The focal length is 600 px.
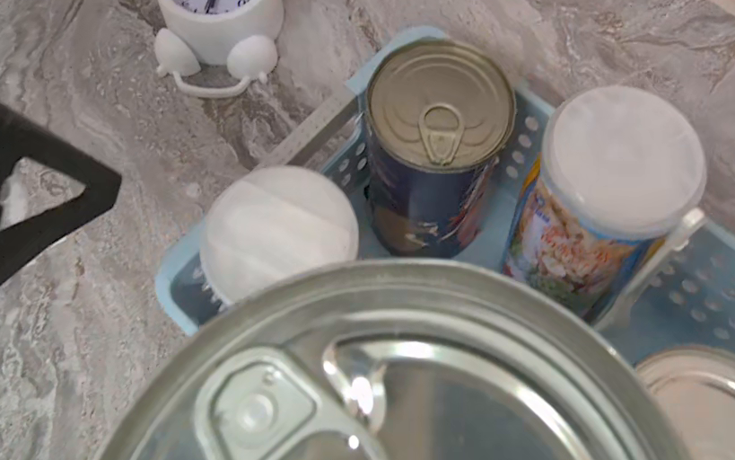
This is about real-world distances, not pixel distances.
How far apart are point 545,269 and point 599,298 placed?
0.033 meters

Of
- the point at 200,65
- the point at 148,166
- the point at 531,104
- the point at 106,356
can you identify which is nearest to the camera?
the point at 531,104

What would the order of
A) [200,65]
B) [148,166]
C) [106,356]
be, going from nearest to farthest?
1. [106,356]
2. [148,166]
3. [200,65]

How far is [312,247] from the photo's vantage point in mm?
259

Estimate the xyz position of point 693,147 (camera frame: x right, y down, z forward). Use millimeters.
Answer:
(135, -32, 241)

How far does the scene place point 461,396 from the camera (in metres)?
0.082

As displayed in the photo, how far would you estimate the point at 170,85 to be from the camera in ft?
1.481

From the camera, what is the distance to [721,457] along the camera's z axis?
228 millimetres

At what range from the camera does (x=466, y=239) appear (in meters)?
0.367

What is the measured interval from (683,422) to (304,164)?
21.8 cm

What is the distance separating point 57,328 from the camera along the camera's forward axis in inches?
14.80

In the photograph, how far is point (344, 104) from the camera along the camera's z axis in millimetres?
341

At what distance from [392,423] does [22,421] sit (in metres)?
0.345

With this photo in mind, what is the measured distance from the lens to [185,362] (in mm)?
82

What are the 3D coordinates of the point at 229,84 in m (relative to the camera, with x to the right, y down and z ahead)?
(-0.100, -0.100, 0.450)

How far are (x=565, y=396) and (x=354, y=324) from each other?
0.097 feet

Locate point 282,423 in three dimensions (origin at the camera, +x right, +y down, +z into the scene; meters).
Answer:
(-0.011, 0.024, 0.081)

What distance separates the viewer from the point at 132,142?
17.02 inches

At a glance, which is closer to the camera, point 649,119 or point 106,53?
point 649,119

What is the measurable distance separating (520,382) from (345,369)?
2.4cm

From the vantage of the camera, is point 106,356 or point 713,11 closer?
point 106,356

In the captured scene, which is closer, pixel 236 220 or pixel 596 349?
pixel 596 349

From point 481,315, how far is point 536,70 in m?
0.408
